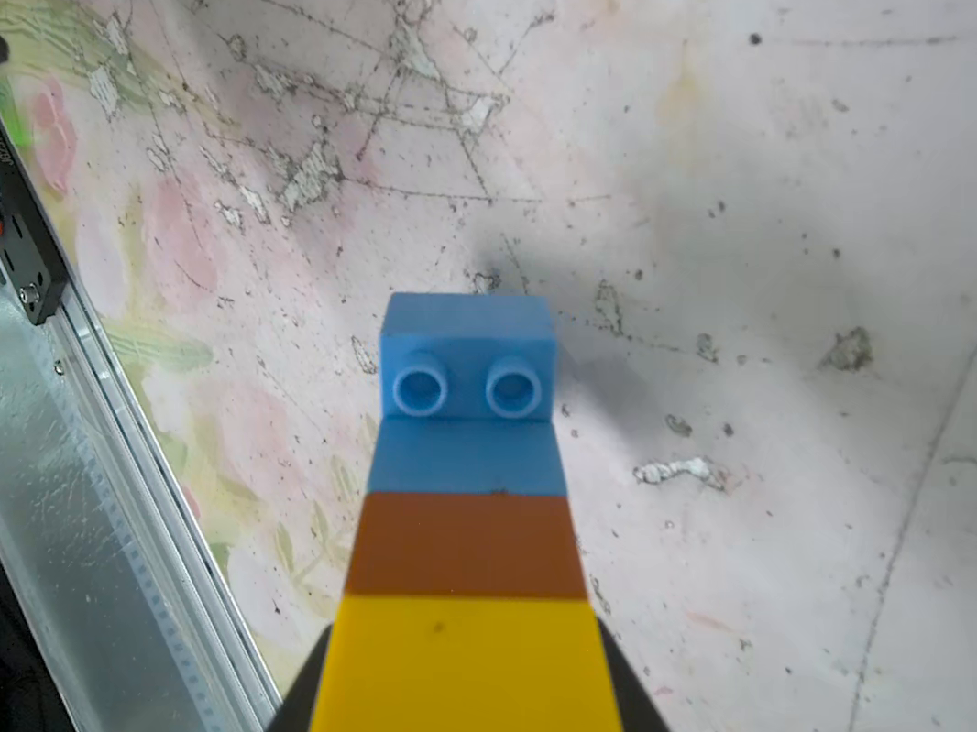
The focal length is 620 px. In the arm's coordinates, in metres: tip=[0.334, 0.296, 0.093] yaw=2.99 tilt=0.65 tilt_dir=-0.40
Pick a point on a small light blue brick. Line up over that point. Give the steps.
Small light blue brick: at (453, 338)
Spot straight below the gripper: (645, 438)
Offset right in the image: about -0.017 m
Offset up in the image: about 0.040 m
Image right, in the arm's axes = (cos(yaw), sin(yaw)) = (cos(2.99), sin(2.99)) = (-0.989, 0.151)
Image up, in the arm's axes = (-sin(yaw), cos(yaw)) = (-0.151, -0.989)
Move = offset right * image right + offset up * image up = -0.017 * (-0.989, 0.151) + 0.040 * (-0.151, -0.989) = (0.011, -0.042) m
Goal = tip + move = (0.334, 0.296) + (0.011, -0.042) = (0.345, 0.254) m
Distance to move = sqrt(0.011^2 + (-0.042)^2) = 0.043 m
Lined up already (within 0.02 m)? 0.043 >= 0.02, so no
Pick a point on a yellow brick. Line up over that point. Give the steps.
Yellow brick: at (465, 724)
Spot straight below the gripper: (645, 438)
Offset right in the image: about 0.015 m (as if seen from straight overhead; perspective puts the point's pixel left of the landing spot)
Offset up in the image: about 0.020 m (as if seen from straight overhead; perspective puts the point's pixel below the landing spot)
Image right, in the arm's axes = (cos(yaw), sin(yaw)) = (cos(2.99), sin(2.99)) = (-0.989, 0.151)
Image up, in the arm's axes = (-sin(yaw), cos(yaw)) = (-0.151, -0.989)
Move = offset right * image right + offset up * image up = 0.015 * (-0.989, 0.151) + 0.020 * (-0.151, -0.989) = (-0.018, -0.018) m
Goal = tip + move = (0.334, 0.296) + (-0.018, -0.018) = (0.316, 0.278) m
Distance to move = sqrt((-0.018)^2 + (-0.018)^2) = 0.025 m
Lined up already (within 0.02 m)? 0.025 >= 0.02, so no
